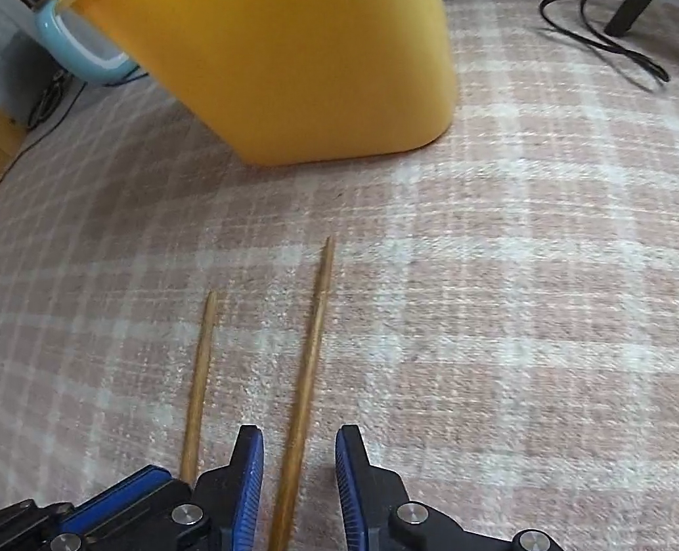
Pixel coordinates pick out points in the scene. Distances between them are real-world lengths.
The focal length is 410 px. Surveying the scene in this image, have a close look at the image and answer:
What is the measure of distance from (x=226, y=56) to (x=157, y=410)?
0.502 feet

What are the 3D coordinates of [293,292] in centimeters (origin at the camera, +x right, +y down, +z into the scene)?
(-1.9, 0.7, 16.5)

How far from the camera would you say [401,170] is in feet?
0.571

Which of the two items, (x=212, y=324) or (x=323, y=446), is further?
(x=212, y=324)

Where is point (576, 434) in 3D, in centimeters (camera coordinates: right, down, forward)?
(7.8, 4.7, 10.6)

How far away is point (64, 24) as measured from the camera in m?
0.276

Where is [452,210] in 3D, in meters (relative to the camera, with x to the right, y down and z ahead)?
(0.045, -0.027, 0.156)

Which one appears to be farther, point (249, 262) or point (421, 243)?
point (249, 262)

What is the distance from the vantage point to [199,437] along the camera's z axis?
0.150 m

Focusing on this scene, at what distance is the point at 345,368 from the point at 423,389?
0.029m

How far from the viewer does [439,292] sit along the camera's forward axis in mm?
143

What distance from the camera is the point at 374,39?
121 mm

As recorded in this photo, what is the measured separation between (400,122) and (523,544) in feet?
0.501

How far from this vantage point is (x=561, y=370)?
0.117 meters

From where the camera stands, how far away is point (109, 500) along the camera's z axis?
11.3cm

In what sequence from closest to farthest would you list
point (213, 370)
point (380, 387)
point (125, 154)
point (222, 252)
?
1. point (380, 387)
2. point (213, 370)
3. point (222, 252)
4. point (125, 154)

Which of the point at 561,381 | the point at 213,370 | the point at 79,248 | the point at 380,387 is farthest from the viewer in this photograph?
the point at 79,248

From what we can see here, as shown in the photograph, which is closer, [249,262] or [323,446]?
[323,446]

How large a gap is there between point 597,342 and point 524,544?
80 mm

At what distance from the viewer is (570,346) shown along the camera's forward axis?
0.391 feet

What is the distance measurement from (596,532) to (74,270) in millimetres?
317

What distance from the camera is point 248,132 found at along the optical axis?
176mm

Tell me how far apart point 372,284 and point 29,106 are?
698 millimetres
